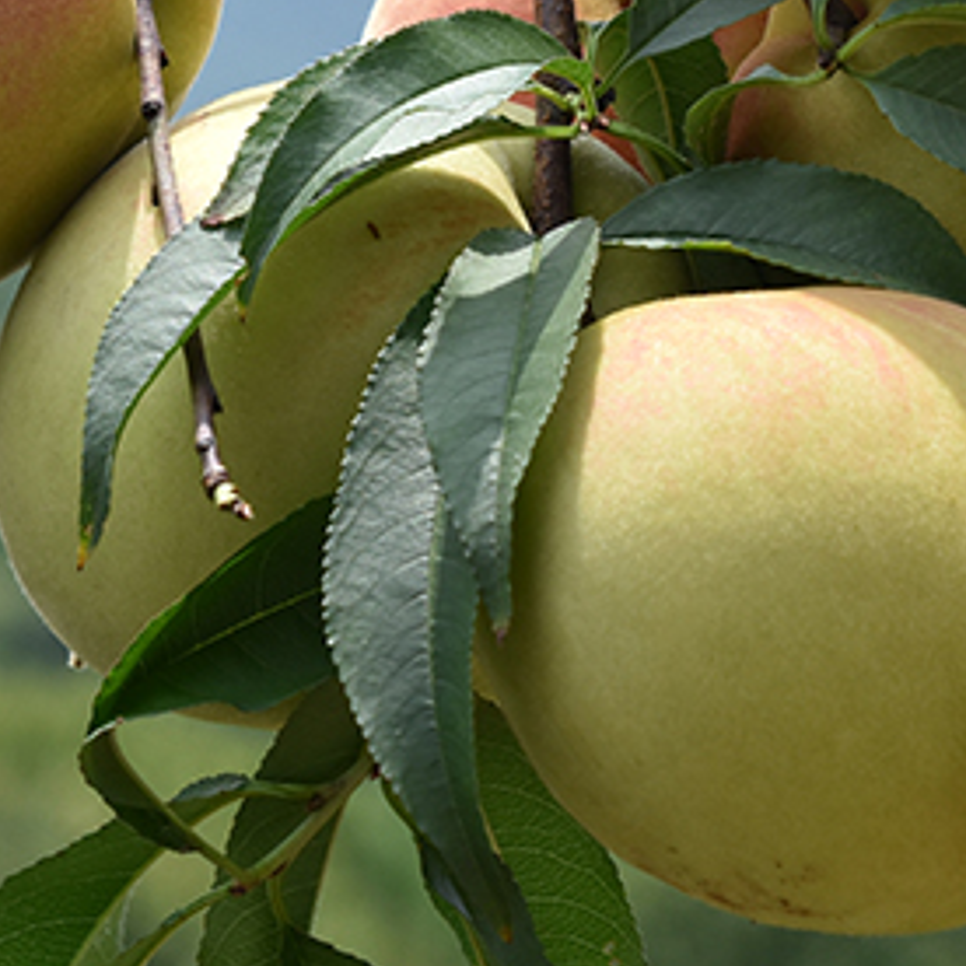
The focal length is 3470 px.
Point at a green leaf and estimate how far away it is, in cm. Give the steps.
Position in the image: (407, 614)
Endpoints: (393, 334), (477, 908)
Span in the image = √((477 − 393)² + (908 − 334)²) = 580 px
Actual span ≈ 5.8 cm
Distance from the camera = focal length × actual span ÷ span in the image = 3470 × 5.8 ÷ 580 = 34.7 cm
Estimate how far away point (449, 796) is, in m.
0.339
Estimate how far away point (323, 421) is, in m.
0.386
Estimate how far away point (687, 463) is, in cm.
34.7
